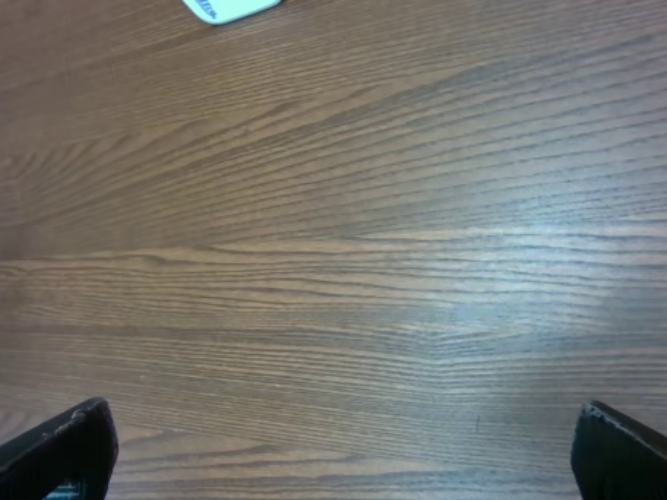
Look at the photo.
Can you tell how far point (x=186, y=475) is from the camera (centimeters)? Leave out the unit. 40.6
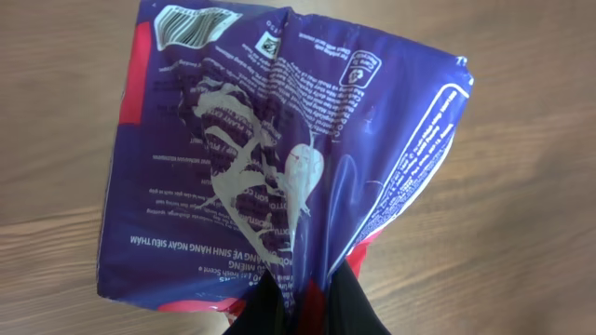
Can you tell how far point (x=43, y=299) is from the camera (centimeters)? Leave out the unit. 29.9
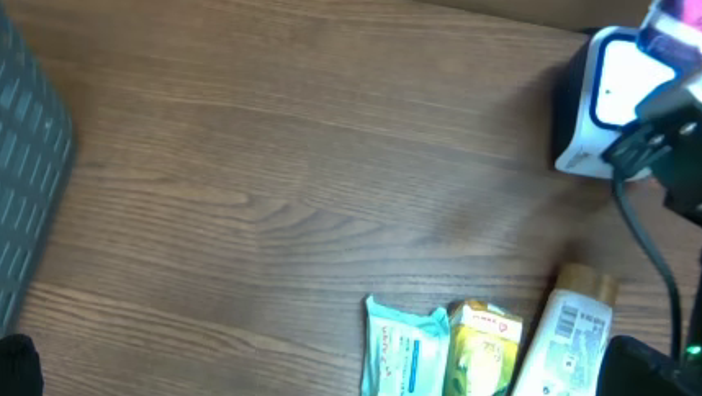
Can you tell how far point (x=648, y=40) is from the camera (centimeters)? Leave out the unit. 36.0
